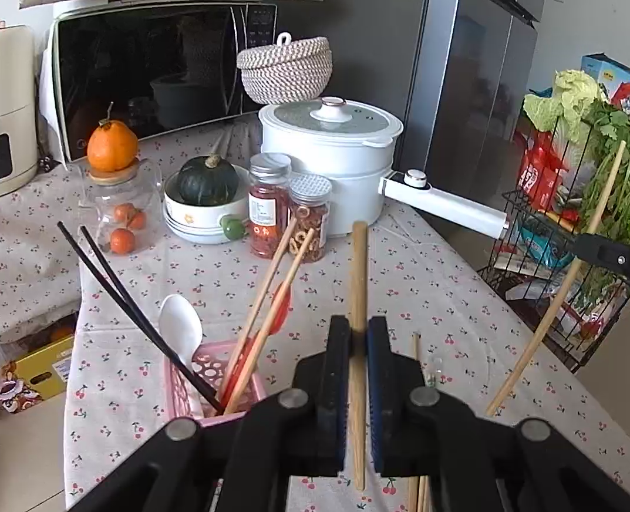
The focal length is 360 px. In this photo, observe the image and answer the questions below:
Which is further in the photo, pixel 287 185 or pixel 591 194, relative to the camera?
pixel 287 185

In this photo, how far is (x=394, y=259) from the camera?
560 mm

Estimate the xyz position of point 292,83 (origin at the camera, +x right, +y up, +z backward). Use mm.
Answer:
(-43, 282, -545)

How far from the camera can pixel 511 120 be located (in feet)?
3.84

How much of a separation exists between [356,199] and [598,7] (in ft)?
9.18

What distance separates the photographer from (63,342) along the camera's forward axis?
0.57 m

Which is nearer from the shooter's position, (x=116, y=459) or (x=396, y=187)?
(x=116, y=459)

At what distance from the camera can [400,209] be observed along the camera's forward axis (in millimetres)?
681

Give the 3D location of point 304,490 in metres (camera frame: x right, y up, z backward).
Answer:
(-0.016, -0.212, -0.277)

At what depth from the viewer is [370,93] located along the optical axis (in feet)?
2.49

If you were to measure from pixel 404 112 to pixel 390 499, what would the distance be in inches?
28.03

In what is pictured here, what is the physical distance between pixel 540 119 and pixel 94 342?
67.1 centimetres

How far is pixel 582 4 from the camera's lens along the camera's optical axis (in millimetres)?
1627

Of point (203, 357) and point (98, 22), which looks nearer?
point (203, 357)

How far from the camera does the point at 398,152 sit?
77.8 centimetres

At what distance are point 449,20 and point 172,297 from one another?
26.63 inches

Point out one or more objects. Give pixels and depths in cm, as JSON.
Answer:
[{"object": "long handle", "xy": [451, 205], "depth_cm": 50.9}, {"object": "squash", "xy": [206, 202], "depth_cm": 52.5}, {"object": "wooden chopstick", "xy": [357, 278], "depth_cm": 13.2}, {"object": "microwave", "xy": [156, 73], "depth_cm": 53.6}, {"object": "white spoon", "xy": [181, 323], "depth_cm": 27.2}, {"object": "pink basket", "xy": [197, 390], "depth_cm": 27.3}]

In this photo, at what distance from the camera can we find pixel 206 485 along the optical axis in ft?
0.20
